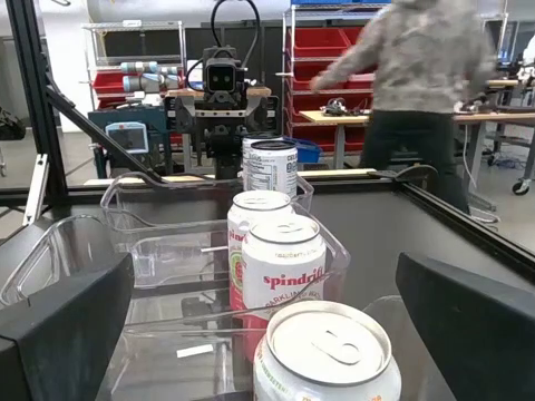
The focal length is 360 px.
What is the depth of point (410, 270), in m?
0.099
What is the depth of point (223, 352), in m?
0.325
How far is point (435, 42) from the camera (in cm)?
128.4
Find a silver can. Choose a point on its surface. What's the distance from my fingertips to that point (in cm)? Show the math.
Where the fingertips would meet: at (266, 264), depth: about 10.9 cm
Silver can: at (323, 360), depth: about 15.6 cm
Ahead = object depth - fingertip depth = 15.6 - 10.9 = 4.7 cm
Right of the fingertips: about 2.9 cm
Down from the fingertips: about 5.0 cm
Total distance = sqrt(ahead^2 + right^2 + down^2) = sqrt(4.7^2 + 2.9^2 + 5.0^2) = 7.4 cm
